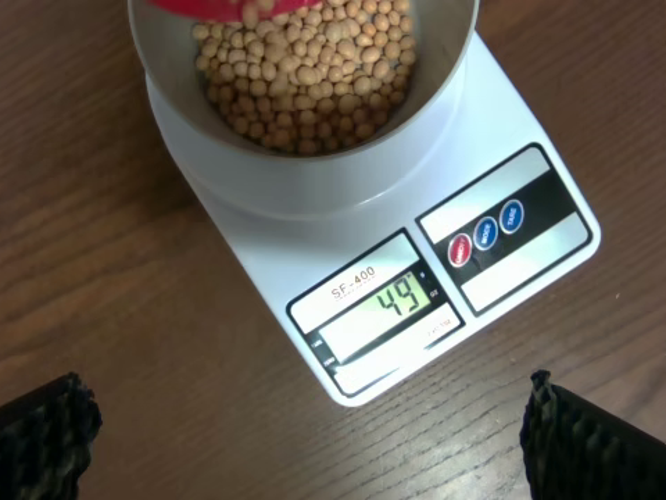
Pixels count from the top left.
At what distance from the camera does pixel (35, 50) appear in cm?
Roughly 23.6 cm from the viewpoint.

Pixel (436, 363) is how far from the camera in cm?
Around 23.2 cm.

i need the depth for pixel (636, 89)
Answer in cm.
About 23.4 cm.

